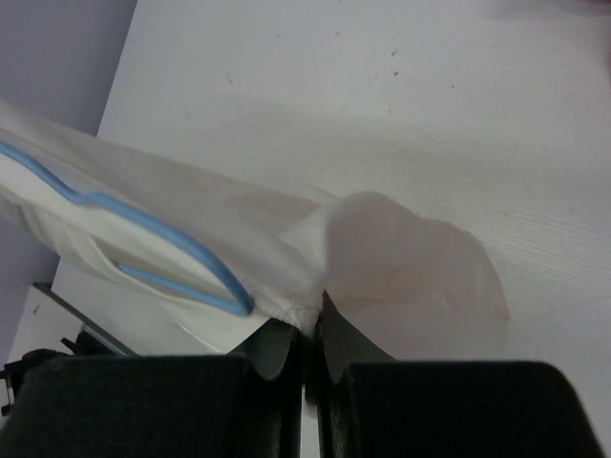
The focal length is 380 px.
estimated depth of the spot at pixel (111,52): 0.751 meters
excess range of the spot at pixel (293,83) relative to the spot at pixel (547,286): 0.169 meters
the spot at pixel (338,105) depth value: 0.484 meters
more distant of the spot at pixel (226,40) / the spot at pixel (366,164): The spot at pixel (226,40)
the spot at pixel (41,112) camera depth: 0.680 meters
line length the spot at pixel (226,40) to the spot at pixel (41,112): 0.381 meters
